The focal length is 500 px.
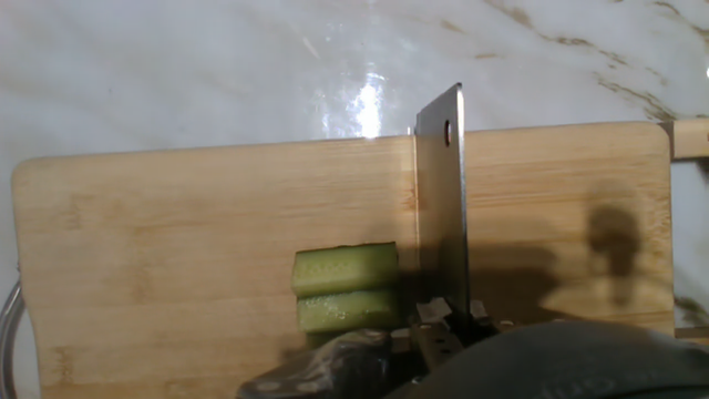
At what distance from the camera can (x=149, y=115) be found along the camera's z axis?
27.3 centimetres

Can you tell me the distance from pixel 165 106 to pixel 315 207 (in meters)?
0.101

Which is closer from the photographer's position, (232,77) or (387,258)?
(387,258)

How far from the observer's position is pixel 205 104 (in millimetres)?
273

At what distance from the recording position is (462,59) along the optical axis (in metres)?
0.271

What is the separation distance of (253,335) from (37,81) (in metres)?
0.181

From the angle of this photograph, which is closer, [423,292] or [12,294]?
[423,292]

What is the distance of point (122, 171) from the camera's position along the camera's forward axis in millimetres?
255

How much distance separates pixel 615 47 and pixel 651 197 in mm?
83

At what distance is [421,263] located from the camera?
245 mm

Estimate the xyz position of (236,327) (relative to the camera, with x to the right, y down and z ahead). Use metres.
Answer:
(-0.064, 0.064, 0.258)

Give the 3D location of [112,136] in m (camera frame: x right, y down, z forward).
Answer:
(-0.135, -0.036, 0.274)

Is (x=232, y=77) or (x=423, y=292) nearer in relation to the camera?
(x=423, y=292)

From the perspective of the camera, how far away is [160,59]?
272 mm

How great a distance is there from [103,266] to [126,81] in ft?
0.327

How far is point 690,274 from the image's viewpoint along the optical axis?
0.273 meters

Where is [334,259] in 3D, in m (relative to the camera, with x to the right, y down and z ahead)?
(-0.014, 0.028, 0.248)

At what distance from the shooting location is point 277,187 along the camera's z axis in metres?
0.255

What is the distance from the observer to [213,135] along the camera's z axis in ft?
0.898

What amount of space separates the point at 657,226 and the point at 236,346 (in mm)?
222

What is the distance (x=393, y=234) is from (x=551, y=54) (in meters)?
0.129
